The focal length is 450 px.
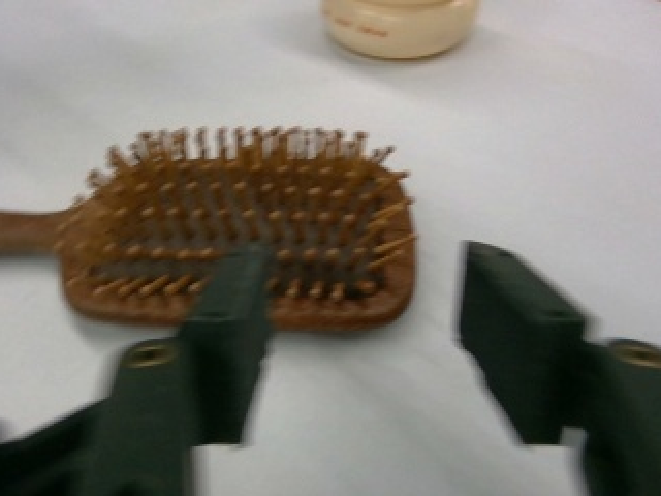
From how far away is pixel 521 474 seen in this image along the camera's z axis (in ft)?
0.42

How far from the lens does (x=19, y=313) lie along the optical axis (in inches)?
6.56

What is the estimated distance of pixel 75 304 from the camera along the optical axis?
0.15 metres

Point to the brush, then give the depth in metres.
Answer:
(240, 226), 0.172 metres

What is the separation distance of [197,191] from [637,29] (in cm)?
32.0

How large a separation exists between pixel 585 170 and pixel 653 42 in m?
0.16

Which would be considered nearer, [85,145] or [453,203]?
[453,203]

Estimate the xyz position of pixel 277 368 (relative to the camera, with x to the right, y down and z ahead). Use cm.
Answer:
(-1.8, 4.1, 15.1)

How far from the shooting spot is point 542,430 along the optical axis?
75mm

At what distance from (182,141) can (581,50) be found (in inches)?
10.18

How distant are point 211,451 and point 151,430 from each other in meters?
0.09

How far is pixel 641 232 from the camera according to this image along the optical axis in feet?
0.62

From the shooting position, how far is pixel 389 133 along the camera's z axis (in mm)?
236

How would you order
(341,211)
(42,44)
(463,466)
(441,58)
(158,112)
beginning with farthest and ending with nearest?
(42,44), (441,58), (158,112), (341,211), (463,466)

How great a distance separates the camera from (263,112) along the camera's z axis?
9.85 inches

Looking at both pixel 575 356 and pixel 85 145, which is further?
pixel 85 145

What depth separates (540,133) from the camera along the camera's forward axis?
0.23 metres

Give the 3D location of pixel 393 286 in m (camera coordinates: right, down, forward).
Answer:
(0.021, 0.013, 0.153)
